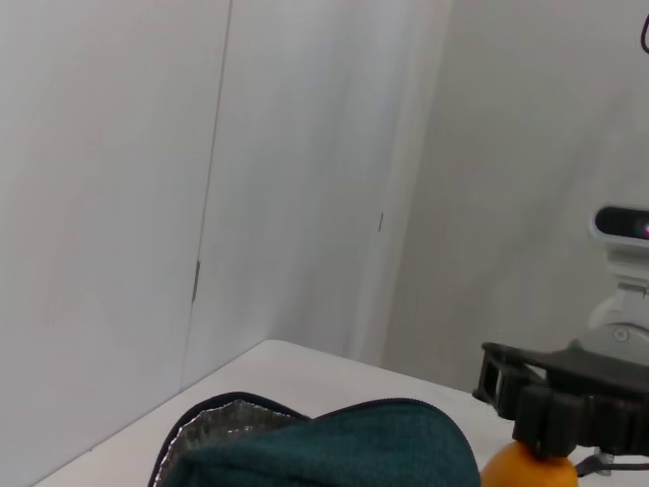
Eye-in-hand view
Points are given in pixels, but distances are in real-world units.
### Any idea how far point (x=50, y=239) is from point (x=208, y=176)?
19.6 centimeters

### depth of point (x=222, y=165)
60.2 centimeters

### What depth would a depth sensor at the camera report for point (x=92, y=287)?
46.2 centimeters

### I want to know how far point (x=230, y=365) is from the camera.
74.0 centimeters

